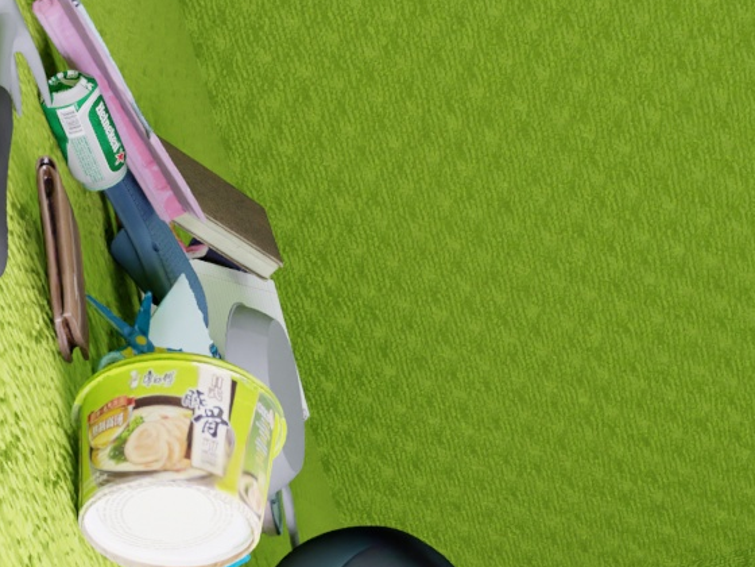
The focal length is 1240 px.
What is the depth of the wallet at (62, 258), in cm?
86.4
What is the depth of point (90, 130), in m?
1.044
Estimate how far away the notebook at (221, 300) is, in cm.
135.2
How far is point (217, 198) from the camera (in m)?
1.419
